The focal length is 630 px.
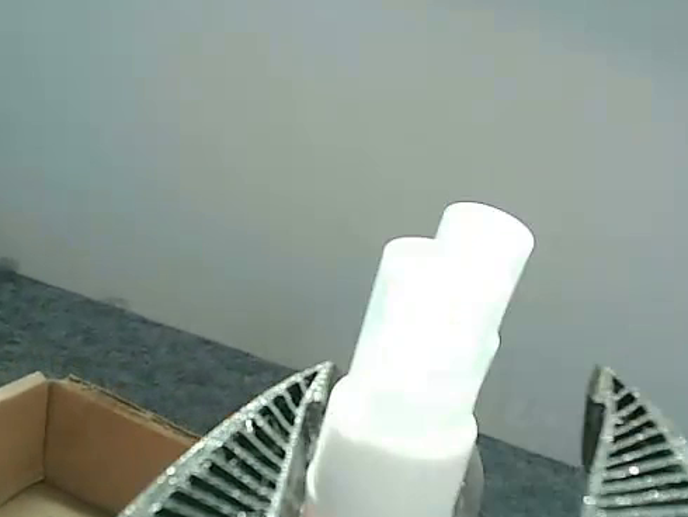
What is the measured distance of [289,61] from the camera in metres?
0.295

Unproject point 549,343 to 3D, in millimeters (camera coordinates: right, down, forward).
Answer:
(103, 42, 309)

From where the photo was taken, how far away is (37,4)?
1.029ft

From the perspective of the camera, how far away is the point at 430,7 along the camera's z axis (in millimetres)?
274

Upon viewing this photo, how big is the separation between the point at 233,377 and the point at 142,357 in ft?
0.145

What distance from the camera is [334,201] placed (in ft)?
1.020

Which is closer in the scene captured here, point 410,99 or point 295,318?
point 410,99

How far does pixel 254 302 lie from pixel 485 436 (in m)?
0.140

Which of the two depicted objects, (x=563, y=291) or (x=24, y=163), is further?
(x=24, y=163)

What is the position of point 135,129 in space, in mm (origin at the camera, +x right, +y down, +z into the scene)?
(-102, -63, 322)

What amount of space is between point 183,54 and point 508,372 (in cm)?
22.2

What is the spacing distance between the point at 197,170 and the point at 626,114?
0.670ft

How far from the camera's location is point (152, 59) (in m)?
0.309

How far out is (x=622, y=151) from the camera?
0.274 m

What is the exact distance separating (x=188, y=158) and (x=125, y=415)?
0.146m

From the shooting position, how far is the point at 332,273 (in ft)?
1.058

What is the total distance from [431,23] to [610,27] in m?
0.076

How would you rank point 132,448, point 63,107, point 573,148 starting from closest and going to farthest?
point 132,448 → point 573,148 → point 63,107

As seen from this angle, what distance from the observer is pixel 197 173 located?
32.2cm

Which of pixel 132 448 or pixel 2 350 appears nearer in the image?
pixel 132 448

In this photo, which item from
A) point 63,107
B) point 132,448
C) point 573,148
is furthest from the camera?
point 63,107

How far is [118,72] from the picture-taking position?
0.315 metres

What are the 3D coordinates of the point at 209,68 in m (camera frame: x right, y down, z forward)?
(-0.063, -0.089, 0.304)
